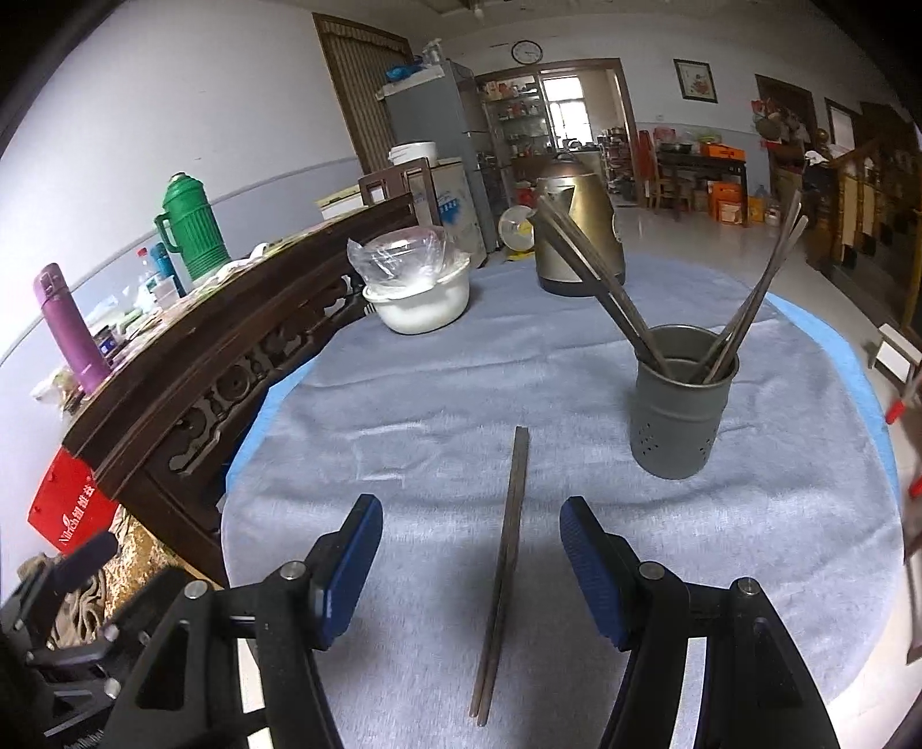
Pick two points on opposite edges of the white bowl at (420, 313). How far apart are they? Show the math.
Physical span ≈ 15.0 cm
Edge pixels: (379, 314), (469, 288)
Span in the image = √((469 - 379)² + (314 - 288)²) = 94 px
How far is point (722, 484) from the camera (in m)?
0.228
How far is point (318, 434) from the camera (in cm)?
41.5
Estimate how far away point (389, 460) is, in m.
0.351
